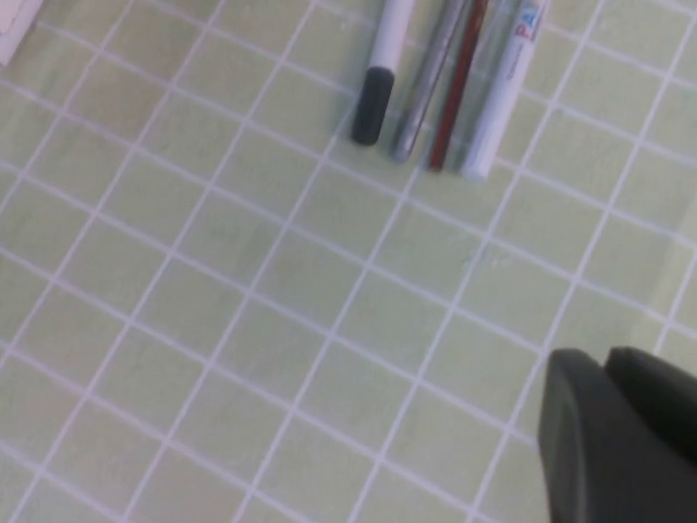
Input: What's the depth to the spot at <620, 34>?
Output: 35.7 cm
Input: What's the distance between the spot at <542, 341> and the spot at <448, 316>?
Output: 4.7 cm
Input: From this vantage point, how far off is the spot at <59, 435>?
Output: 32.9 cm
Input: please estimate depth for the spot at <448, 316>
Output: 33.0 cm
